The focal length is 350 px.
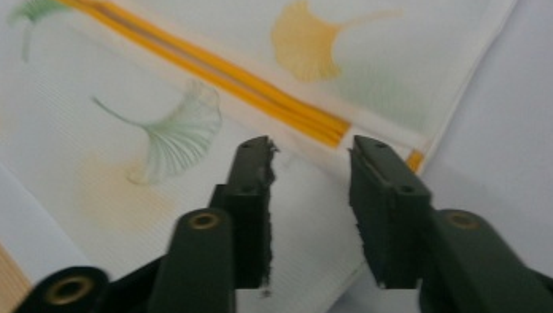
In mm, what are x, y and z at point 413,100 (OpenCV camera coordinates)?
(53, -22, 132)

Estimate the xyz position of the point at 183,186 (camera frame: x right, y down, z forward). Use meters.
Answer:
(-0.036, 0.012, 0.136)

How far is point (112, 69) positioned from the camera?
176 mm

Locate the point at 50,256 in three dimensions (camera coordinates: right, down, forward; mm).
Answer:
(-91, 40, 141)

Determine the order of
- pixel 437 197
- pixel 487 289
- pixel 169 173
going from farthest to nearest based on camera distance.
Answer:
pixel 169 173
pixel 437 197
pixel 487 289

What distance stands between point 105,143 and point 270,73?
0.262ft

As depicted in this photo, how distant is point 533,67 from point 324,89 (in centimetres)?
8.1

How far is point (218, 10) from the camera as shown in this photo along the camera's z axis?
0.18m

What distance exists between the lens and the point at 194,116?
15.0cm

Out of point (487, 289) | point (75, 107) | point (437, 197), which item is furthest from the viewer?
point (75, 107)

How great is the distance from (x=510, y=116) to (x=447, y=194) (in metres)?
0.04

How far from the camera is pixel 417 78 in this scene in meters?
0.14

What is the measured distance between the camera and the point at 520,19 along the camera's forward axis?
0.14 m

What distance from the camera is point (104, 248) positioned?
0.442ft

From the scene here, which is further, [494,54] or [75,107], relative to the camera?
[75,107]

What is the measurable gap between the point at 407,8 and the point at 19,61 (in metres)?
0.21

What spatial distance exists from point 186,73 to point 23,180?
88mm

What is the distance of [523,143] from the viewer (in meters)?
0.12

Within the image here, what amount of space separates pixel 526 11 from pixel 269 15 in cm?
11.3

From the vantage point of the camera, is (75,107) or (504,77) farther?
(75,107)

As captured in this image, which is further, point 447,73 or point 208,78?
point 208,78

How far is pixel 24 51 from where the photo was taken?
19.8 cm

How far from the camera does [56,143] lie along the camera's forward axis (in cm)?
16.1
